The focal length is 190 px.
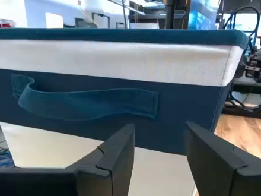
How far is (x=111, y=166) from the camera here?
0.198 feet

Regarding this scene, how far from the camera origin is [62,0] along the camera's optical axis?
4052 millimetres

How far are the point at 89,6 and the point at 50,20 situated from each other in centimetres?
84.9

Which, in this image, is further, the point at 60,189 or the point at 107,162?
the point at 107,162

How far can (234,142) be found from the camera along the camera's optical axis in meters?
0.458

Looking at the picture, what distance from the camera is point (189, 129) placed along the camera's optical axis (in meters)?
0.093

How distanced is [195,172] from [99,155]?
46 millimetres

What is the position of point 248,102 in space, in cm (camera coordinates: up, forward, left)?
(-1.8, 77.3, -49.6)

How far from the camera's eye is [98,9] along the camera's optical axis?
13.237 feet

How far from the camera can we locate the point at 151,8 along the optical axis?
3.543 m

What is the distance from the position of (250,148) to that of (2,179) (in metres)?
0.511

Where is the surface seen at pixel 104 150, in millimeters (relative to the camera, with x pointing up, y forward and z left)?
(-19, 71, 9)

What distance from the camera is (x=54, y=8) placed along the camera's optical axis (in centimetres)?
404.8

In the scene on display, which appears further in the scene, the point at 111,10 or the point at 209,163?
the point at 111,10

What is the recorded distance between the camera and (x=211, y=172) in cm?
7.1

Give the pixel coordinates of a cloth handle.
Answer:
[86,100]

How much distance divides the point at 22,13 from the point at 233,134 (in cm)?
441.3

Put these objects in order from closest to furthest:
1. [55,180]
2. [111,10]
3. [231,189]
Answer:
[55,180] → [231,189] → [111,10]
